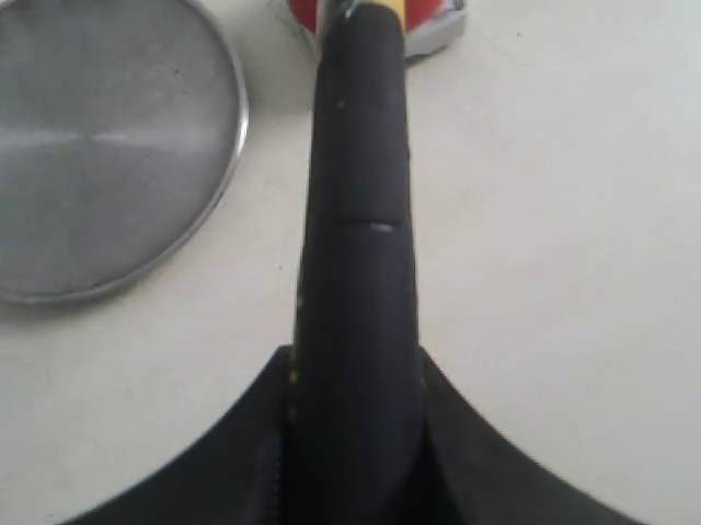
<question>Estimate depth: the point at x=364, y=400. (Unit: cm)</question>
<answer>around 8 cm</answer>
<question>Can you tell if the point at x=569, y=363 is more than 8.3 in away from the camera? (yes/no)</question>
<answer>yes</answer>
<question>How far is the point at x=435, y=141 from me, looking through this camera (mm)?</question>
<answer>around 303 mm</answer>
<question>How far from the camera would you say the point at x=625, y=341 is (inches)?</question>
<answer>around 11 in</answer>
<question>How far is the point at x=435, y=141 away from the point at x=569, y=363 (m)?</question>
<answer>around 0.14 m</answer>
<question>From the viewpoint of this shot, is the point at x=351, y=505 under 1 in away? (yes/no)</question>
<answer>no</answer>
